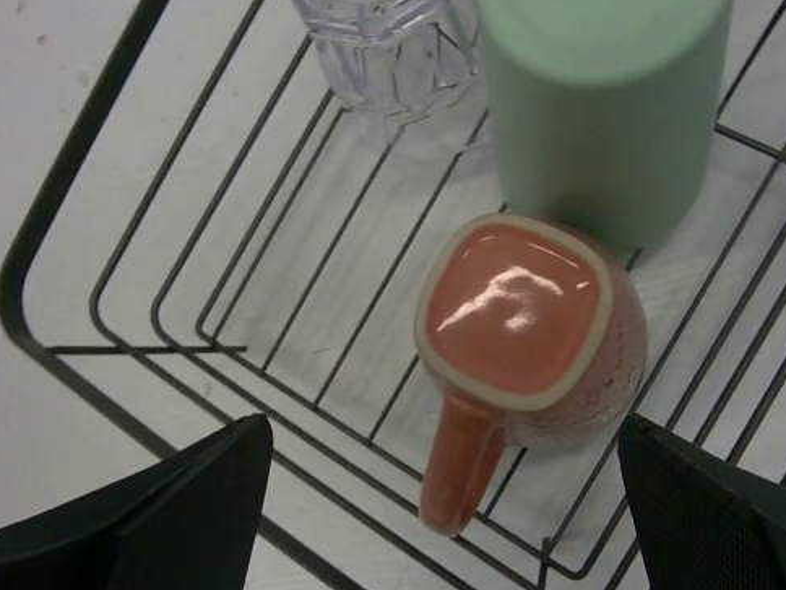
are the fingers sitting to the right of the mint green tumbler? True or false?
false
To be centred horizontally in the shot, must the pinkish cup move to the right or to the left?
left
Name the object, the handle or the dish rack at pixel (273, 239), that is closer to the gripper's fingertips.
the handle
